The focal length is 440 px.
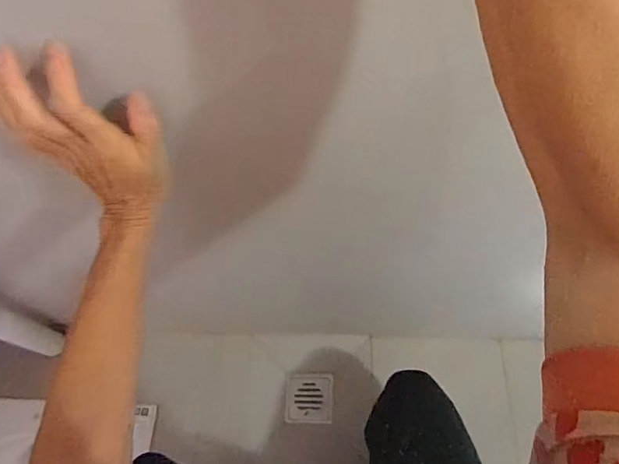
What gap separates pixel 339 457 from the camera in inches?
33.55

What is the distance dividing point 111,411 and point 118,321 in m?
0.066

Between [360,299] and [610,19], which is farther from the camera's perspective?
[360,299]

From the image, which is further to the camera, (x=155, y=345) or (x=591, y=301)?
(x=155, y=345)

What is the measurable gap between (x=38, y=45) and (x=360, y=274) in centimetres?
73.0

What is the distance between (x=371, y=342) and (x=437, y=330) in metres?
0.136

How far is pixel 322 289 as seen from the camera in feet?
3.100

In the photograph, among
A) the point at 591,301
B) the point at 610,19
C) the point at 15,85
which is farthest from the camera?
the point at 15,85

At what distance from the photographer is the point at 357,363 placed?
91.3 cm

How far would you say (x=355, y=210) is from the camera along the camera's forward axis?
3.028ft

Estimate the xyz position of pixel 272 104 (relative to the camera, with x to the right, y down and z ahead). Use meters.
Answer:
(-0.029, -0.098, 0.342)

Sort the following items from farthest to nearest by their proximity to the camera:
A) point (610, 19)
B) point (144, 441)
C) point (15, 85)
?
point (144, 441) > point (15, 85) > point (610, 19)

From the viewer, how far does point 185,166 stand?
385mm

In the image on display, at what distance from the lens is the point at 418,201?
0.884 m

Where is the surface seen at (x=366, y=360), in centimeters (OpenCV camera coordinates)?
(11.7, 26.3, 91.1)

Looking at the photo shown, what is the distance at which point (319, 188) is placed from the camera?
3.015 ft

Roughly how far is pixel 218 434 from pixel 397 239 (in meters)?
0.526

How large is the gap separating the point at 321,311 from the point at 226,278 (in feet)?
0.700

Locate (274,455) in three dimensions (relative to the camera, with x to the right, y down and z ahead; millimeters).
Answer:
(-68, 433, 860)

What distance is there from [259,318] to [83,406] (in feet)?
2.040

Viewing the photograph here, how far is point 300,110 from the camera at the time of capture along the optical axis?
347mm

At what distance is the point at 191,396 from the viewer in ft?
2.906
